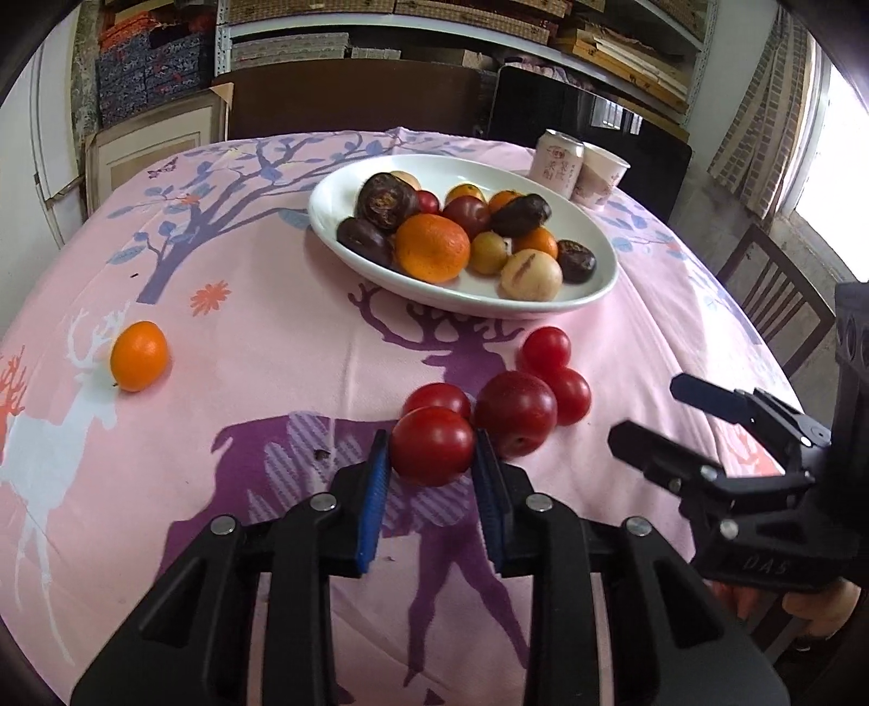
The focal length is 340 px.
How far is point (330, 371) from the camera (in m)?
0.169
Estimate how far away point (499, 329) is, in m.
0.208
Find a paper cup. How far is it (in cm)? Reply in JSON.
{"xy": [602, 172], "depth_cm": 35.1}
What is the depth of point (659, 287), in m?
0.287
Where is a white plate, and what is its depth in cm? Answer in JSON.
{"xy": [466, 300], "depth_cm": 16.8}
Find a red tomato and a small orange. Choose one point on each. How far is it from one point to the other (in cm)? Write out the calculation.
Red tomato: pixel (429, 442), depth: about 10.8 cm
Small orange: pixel (433, 249), depth: about 18.6 cm
Difference across the image: about 9.1 cm
Depth difference = 18.6 - 10.8 = 7.8 cm
Straight-line distance = sqrt(difference across the image^2 + depth difference^2) = sqrt(9.1^2 + 7.8^2) = 12.0 cm
